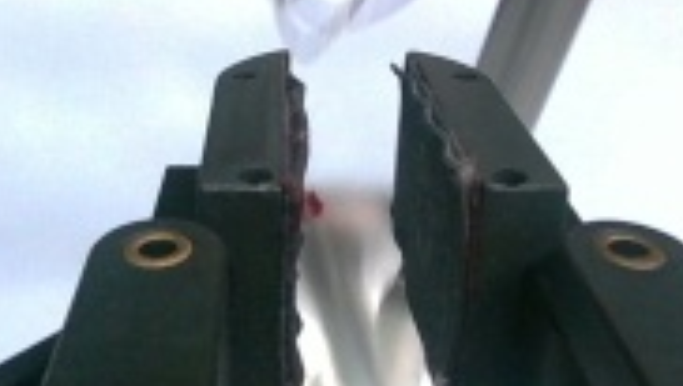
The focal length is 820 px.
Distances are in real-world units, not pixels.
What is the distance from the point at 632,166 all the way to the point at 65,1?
10.68 inches

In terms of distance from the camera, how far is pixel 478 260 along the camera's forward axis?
81 millimetres

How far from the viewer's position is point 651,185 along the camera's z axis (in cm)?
36.8

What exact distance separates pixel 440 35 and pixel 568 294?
0.381 metres

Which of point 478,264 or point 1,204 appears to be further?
point 1,204

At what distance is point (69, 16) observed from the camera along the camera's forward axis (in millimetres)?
360

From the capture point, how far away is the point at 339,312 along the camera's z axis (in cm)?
25.4

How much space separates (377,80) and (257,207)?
1.020 ft

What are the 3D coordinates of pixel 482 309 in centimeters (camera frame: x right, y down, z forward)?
(1.4, 1.1, 8.3)

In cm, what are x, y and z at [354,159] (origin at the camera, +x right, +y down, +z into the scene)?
(0.4, -1.4, 32.8)

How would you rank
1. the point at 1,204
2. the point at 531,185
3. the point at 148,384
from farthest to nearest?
the point at 1,204
the point at 531,185
the point at 148,384

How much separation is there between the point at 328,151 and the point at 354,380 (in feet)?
0.379

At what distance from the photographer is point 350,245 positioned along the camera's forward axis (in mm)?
278

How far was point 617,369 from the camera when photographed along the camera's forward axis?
0.212ft

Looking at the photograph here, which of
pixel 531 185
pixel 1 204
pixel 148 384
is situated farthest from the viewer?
pixel 1 204

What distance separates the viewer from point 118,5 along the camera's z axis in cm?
37.9

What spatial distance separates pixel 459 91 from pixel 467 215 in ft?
0.077

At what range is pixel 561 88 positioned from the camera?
42.2cm

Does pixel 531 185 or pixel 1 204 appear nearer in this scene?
pixel 531 185

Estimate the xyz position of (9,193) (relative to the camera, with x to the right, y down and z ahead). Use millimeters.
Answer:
(-111, 0, 264)

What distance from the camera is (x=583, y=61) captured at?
0.454 metres

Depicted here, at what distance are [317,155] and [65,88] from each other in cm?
10.5
